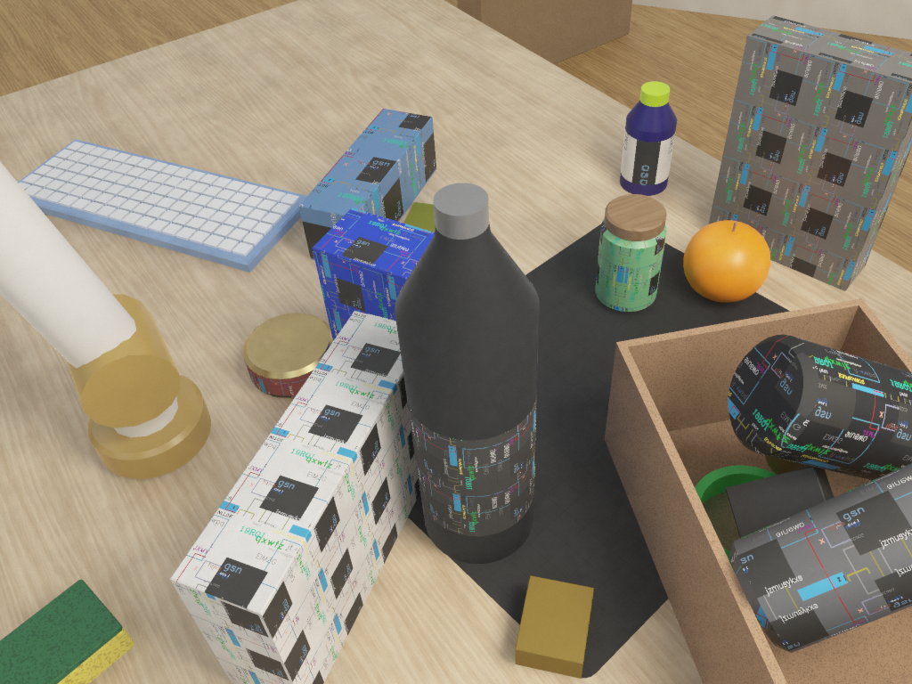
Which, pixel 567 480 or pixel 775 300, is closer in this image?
pixel 567 480

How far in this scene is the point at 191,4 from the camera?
121.18 inches

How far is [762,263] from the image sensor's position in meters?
0.79

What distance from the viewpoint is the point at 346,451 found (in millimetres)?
543

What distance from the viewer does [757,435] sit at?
53.2 cm

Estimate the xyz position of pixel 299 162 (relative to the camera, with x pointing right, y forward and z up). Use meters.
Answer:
(-0.195, 1.048, 0.224)

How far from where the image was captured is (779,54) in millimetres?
741

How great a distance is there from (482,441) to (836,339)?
1.078ft

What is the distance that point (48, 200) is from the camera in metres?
0.99

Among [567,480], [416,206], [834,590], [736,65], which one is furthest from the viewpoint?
[736,65]

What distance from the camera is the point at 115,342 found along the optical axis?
2.094 feet

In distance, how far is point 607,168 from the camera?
1.00 metres

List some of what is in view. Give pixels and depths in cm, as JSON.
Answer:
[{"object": "keyboard", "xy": [164, 203], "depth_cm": 97.2}]

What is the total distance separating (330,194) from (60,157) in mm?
417

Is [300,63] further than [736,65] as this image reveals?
No

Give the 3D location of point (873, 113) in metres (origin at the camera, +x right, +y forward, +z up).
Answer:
(0.355, 0.716, 0.195)

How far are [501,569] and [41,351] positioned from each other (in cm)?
51.5

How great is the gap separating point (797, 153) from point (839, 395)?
35.6 cm
